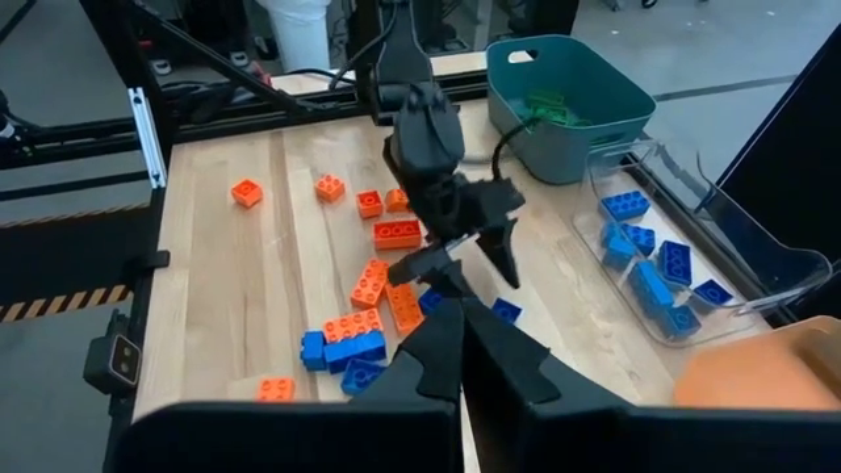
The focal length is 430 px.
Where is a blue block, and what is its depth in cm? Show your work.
Location: (363, 369)
Opposite edges: (342, 390), (369, 363)
Size in pixels = √((369 - 342)² + (390 - 363)²) = 38 px
Actual size ≈ 3.8 cm
Distance = focal length · actual size / size in pixels = 430 · 3.8 / 38 = 43.0 cm
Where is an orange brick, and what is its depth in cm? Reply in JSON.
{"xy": [369, 287], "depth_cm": 51.4}
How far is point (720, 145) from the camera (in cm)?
214.2
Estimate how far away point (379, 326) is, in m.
0.477
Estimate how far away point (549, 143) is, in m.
0.615
